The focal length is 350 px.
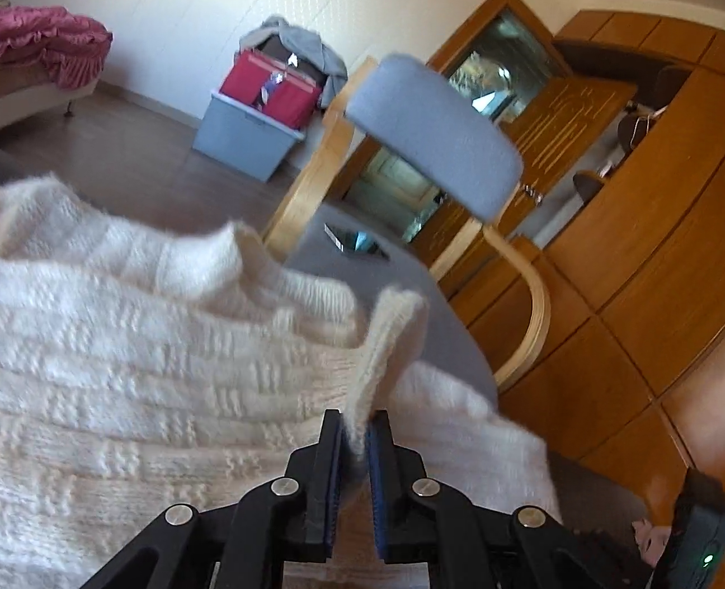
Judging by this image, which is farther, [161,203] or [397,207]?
[397,207]

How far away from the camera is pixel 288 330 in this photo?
183 mm

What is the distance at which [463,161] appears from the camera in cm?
73.6

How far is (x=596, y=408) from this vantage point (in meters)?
0.795

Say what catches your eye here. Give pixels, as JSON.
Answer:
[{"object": "sweater cuff", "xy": [387, 344]}]

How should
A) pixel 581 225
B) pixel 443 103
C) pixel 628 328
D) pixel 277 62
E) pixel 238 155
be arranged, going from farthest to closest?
pixel 238 155 > pixel 277 62 > pixel 581 225 > pixel 628 328 > pixel 443 103

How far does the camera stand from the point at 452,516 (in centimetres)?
6.2

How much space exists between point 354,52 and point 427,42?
474 millimetres

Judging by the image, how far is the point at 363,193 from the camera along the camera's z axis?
9.209 feet

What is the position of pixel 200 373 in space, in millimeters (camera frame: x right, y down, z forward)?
(-70, 33, 135)

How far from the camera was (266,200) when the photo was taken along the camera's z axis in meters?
1.697

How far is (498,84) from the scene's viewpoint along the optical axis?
2694 millimetres

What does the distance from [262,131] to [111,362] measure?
180.8cm

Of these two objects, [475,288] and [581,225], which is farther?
[475,288]

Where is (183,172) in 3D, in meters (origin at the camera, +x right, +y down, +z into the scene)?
(-0.833, -0.592, 1.393)

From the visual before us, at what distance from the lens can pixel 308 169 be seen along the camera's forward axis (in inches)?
15.19

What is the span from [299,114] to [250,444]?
179.9cm

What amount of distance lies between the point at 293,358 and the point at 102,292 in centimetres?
10.2
